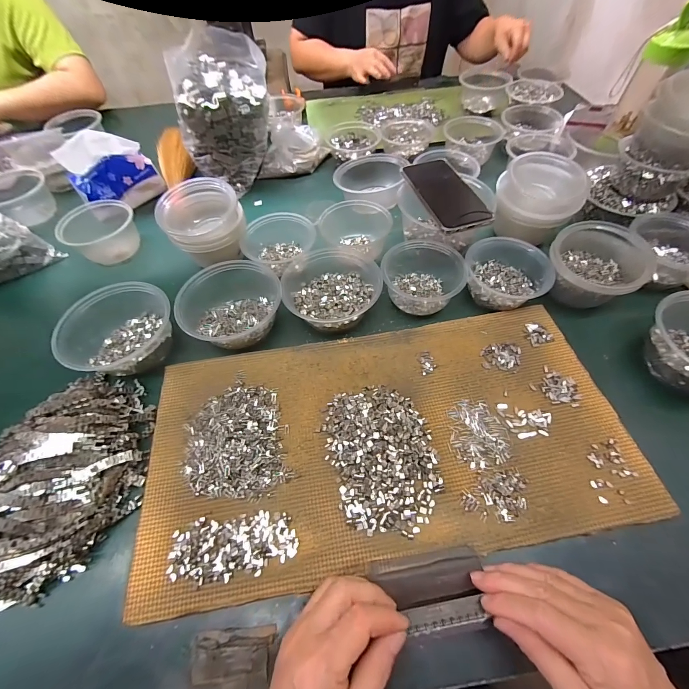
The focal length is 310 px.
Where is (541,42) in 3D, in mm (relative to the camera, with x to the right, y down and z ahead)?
(622, -954, 993)

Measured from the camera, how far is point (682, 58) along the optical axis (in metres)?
0.514

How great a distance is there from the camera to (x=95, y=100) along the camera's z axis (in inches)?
30.45

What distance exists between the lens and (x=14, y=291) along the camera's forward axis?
525 millimetres

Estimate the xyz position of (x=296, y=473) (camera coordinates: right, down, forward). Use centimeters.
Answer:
(-5.2, 13.9, 33.7)

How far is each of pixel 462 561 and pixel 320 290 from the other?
0.358 m

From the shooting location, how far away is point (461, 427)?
0.357 meters

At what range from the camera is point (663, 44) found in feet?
1.690

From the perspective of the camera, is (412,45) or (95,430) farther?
(412,45)

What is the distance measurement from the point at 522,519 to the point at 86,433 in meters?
0.455

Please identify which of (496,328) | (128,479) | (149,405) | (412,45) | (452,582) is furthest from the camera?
(412,45)

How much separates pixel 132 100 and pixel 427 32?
1.368 metres

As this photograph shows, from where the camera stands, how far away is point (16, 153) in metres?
0.601

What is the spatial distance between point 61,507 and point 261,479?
18.8 centimetres

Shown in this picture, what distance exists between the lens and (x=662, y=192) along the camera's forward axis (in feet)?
1.505

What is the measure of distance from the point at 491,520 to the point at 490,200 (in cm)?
42.0

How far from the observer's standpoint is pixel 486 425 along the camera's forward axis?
358 mm

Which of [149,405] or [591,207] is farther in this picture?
[591,207]

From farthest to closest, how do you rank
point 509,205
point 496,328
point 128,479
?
point 509,205
point 496,328
point 128,479

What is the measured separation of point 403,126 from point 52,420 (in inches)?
32.91

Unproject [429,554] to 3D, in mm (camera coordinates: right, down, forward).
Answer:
(80, 198, 295)

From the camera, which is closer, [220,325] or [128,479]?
[128,479]

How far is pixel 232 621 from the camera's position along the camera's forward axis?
0.905 feet
